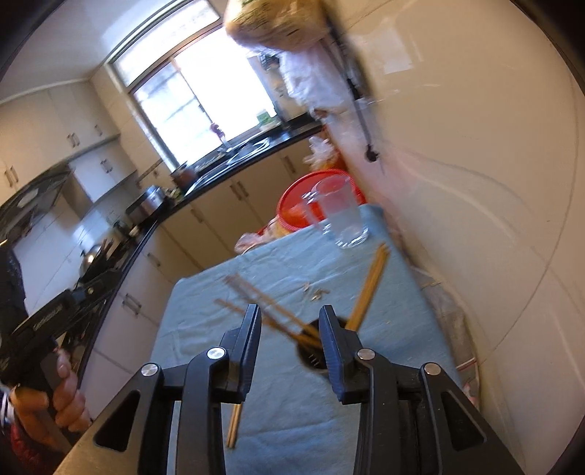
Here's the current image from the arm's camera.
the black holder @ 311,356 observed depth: 273 millimeters
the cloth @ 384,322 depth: 341 millimeters
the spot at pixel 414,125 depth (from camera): 309 millimeters
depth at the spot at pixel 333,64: 428 millimeters
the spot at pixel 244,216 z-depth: 1639 millimeters
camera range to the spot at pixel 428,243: 502 millimeters
